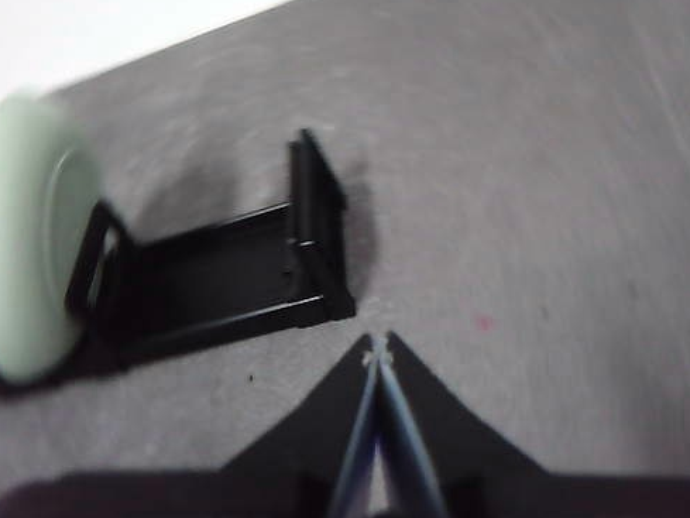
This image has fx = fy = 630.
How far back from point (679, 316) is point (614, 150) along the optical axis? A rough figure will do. Just about 92 millimetres.
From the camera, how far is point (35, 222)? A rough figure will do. Approximately 378 millimetres.
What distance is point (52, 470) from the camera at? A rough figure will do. About 438 millimetres.
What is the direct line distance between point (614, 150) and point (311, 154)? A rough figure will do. approx 217 millimetres
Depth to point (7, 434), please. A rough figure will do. Roughly 473 millimetres.
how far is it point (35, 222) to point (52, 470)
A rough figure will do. Around 171 millimetres.
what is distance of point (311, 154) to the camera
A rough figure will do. Roughly 444 millimetres.
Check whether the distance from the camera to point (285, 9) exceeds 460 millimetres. Yes
